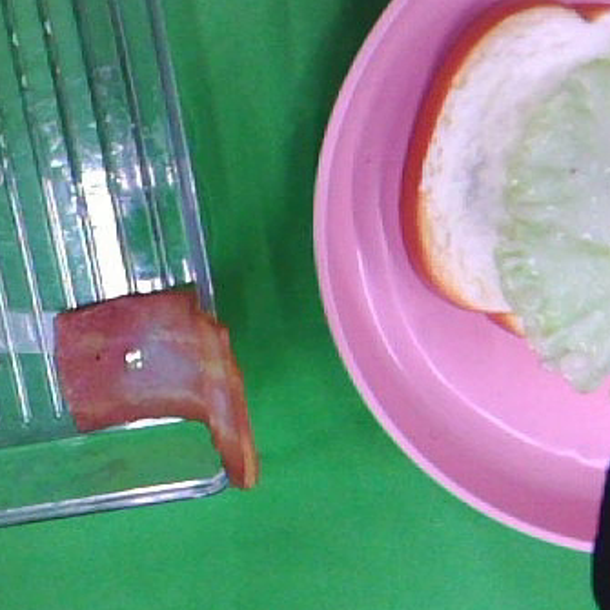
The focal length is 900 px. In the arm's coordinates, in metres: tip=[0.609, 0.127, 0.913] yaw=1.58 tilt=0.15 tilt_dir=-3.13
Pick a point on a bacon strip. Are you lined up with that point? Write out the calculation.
Bacon strip: at (141, 355)
Going straight down, the gripper lands at: (230, 334)
Error right in the image ≈ -0.028 m
Error up in the image ≈ -0.030 m
Image right, in the arm's axes = (cos(yaw), sin(yaw)) = (cos(1.58), sin(1.58)) = (-0.009, 1.000)
Image up, in the arm's axes = (-sin(yaw), cos(yaw)) = (-1.000, -0.009)
Move = error right * image right + error up * image up = -0.028 * (-0.009, 1.000) + (-0.030) * (-1.000, -0.009) = (0.030, -0.028) m
Goal = tip + move = (0.609, 0.127) + (0.030, -0.028) = (0.639, 0.099) m
Distance to move = sqrt(0.030^2 + (-0.028)^2) = 0.041 m
Lined up (within 0.02 m)? 0.041 >= 0.02, so no
